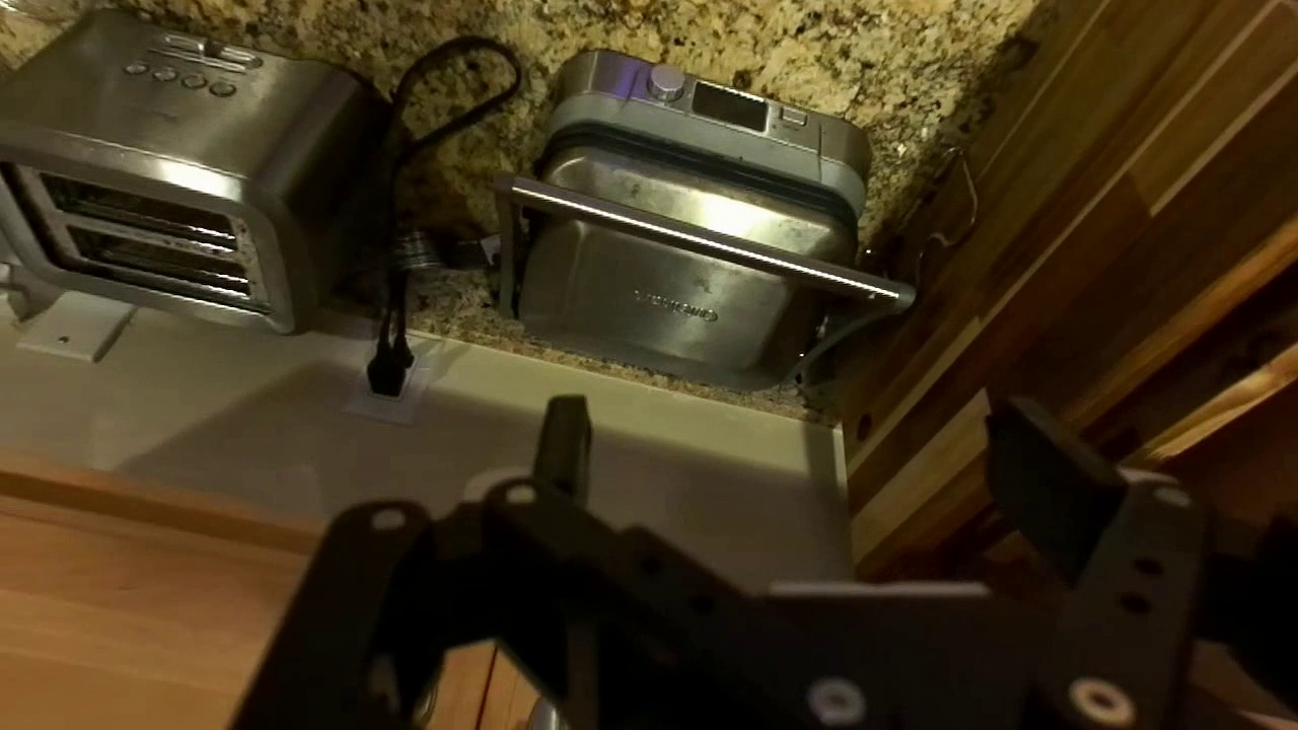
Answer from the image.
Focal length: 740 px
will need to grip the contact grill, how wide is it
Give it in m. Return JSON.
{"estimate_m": 0.313}

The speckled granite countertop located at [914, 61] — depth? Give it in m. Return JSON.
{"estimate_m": 0.644}

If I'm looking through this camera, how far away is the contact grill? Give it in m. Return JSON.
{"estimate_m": 0.670}

